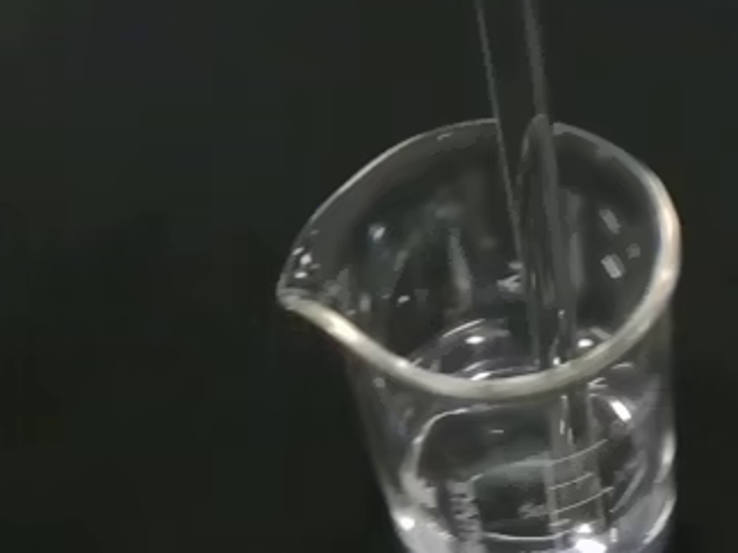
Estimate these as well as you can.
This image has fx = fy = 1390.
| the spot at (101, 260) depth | 0.401 metres |
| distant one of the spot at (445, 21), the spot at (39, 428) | The spot at (445, 21) |
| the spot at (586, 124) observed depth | 0.404 metres |
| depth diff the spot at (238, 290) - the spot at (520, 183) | 0.102 metres |
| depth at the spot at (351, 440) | 0.348 metres |
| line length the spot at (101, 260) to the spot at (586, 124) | 0.146 metres |
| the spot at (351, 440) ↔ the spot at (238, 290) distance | 0.061 metres |
